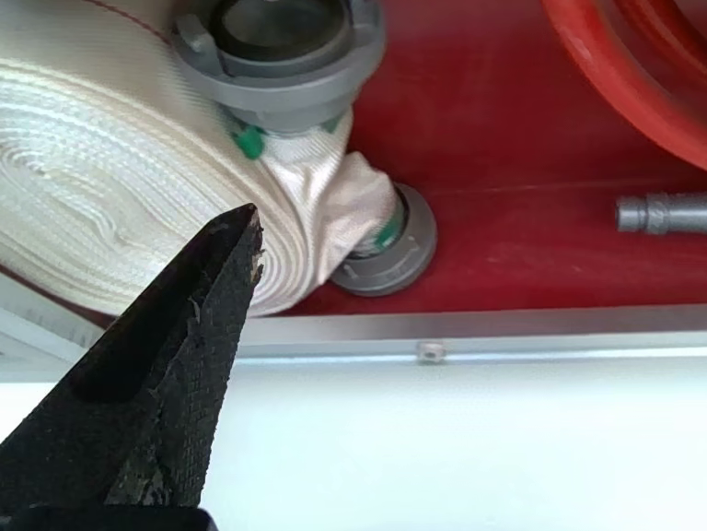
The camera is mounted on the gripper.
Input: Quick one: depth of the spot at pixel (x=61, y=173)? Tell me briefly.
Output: 35 cm or so.
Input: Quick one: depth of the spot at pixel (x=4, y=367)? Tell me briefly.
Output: 58 cm or so.
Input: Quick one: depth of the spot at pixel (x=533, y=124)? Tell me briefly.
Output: 46 cm or so.
